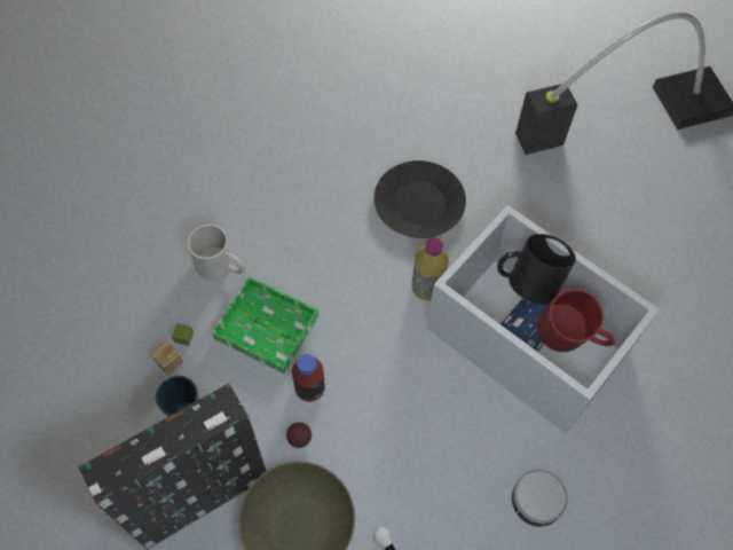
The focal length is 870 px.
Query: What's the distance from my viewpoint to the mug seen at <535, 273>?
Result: 1.39m
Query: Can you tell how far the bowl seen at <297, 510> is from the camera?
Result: 1.39m
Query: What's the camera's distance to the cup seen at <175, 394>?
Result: 1.44m
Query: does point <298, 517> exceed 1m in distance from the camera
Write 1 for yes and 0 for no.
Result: 1
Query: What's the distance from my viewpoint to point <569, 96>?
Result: 1.63m
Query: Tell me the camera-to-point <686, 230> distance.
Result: 1.65m
